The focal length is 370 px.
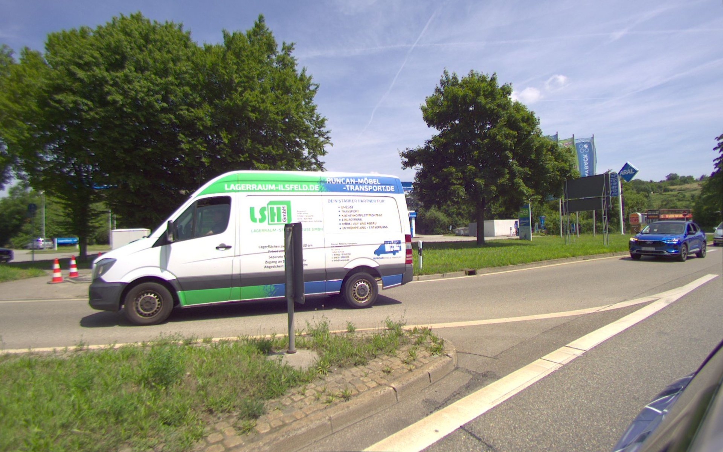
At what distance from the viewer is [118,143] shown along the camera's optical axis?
50.5 feet

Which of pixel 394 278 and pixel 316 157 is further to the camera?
pixel 316 157

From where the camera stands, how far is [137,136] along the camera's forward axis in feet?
51.9

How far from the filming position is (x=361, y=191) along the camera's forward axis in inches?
293

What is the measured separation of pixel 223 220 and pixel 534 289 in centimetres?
744

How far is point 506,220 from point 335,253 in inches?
2097

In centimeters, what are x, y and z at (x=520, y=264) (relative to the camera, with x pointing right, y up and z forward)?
(617, -154, 1403)

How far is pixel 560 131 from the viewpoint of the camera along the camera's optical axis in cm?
3523

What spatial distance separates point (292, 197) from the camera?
6956mm

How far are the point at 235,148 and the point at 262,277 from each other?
41.2 ft

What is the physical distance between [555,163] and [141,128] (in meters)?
22.8

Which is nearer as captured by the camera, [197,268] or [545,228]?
[197,268]

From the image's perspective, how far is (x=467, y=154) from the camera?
2424 cm

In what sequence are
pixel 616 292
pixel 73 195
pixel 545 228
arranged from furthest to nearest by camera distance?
pixel 545 228, pixel 73 195, pixel 616 292

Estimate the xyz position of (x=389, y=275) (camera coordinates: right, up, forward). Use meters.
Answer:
(0.66, -1.03, 7.43)

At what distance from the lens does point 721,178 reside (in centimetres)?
4845

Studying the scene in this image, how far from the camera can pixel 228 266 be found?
642 centimetres

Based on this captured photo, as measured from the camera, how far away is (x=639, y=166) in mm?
37047

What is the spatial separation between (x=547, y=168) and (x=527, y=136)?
8.15ft

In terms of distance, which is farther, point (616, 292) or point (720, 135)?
point (720, 135)

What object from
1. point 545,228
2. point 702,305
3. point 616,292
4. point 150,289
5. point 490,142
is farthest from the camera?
point 545,228

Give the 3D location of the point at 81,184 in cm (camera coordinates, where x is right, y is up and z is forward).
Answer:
(-1344, 177, 1824)

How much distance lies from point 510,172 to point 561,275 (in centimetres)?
1272
